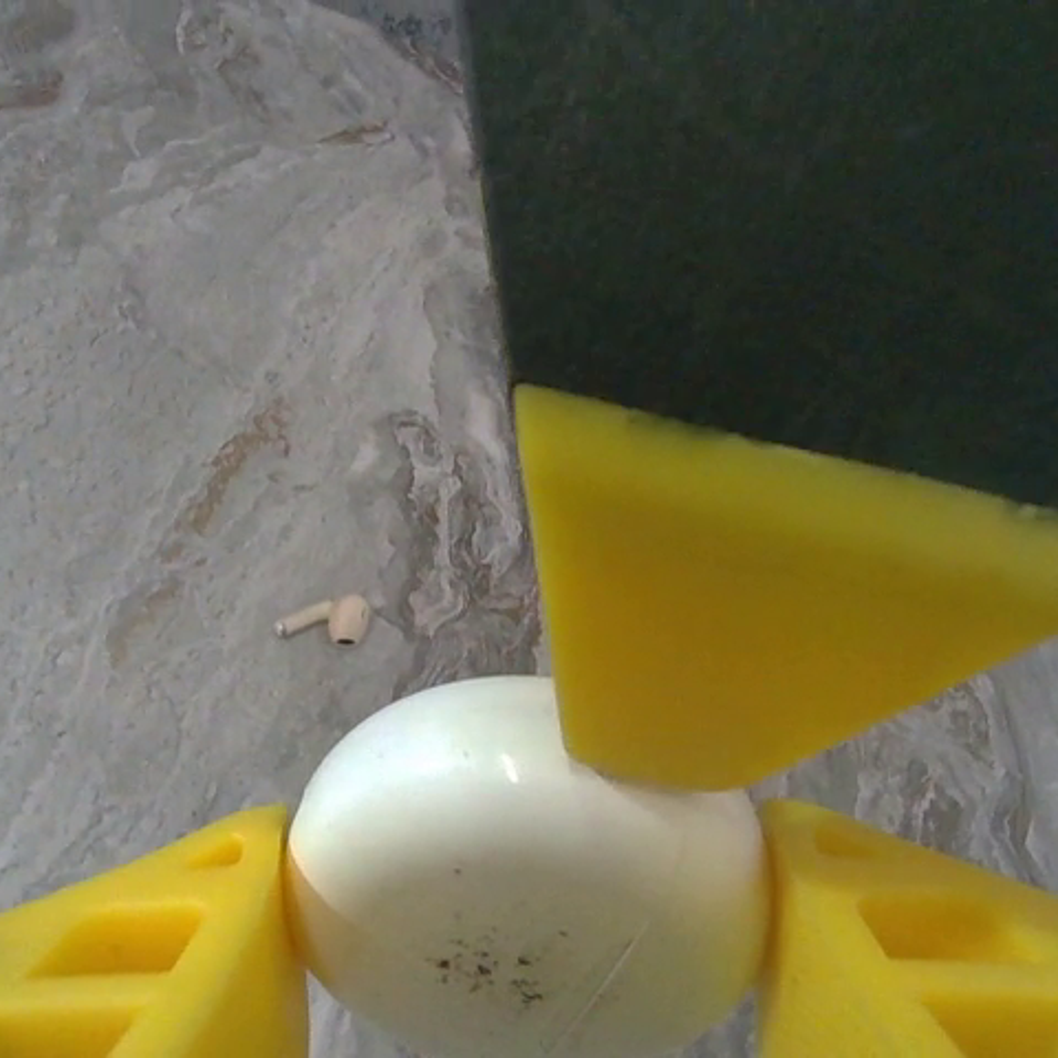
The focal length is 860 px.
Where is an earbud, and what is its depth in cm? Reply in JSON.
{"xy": [347, 616], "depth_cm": 29.3}
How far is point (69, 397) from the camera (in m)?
0.30
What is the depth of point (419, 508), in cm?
34.6
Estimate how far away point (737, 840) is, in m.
0.08
